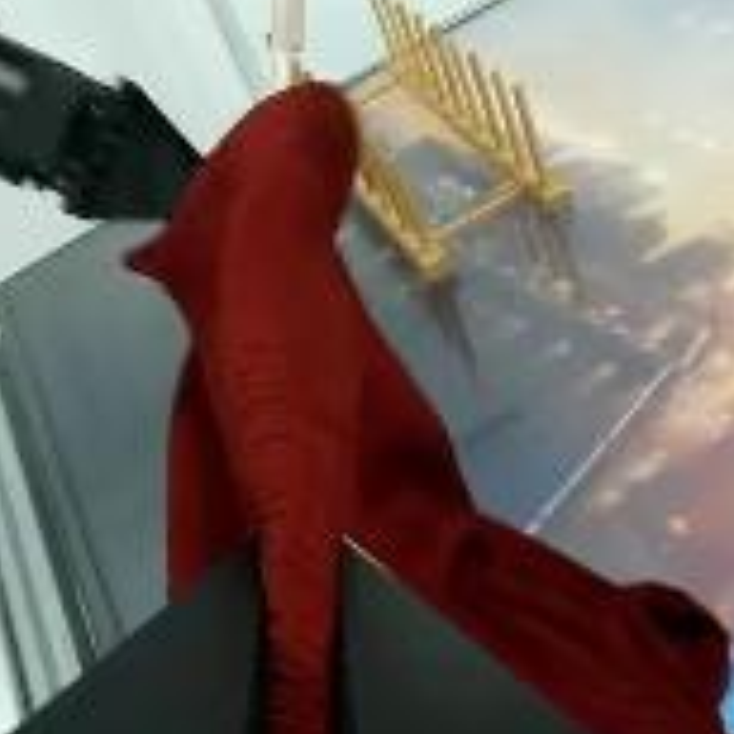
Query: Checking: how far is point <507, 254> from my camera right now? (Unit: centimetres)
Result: 84.7 centimetres
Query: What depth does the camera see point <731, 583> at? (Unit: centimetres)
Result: 55.8 centimetres
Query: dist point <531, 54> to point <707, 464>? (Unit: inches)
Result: 23.0 inches
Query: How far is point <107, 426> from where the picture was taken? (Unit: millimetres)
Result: 863 millimetres
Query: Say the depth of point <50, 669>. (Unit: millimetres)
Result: 678 millimetres
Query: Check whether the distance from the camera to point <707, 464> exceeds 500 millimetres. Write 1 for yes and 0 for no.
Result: 1
